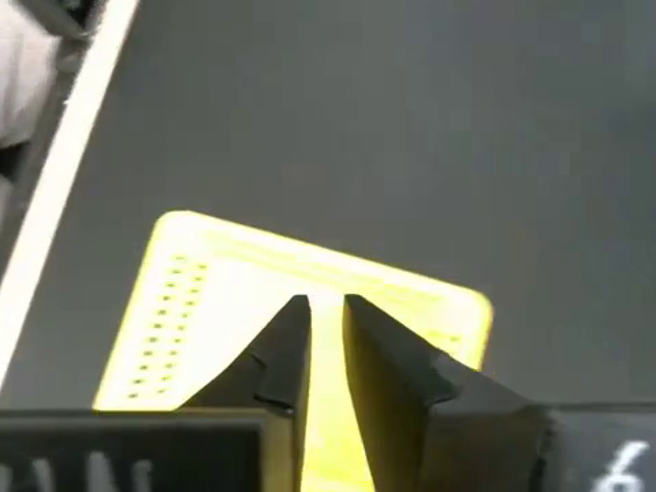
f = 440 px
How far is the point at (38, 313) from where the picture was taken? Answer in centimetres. Somewhere near 25.7 centimetres.
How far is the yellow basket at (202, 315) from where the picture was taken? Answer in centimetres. Somewhere near 25.0 centimetres.
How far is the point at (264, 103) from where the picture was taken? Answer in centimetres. Somewhere near 27.8 centimetres.
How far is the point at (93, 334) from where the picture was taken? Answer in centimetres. Somewhere near 25.4 centimetres.
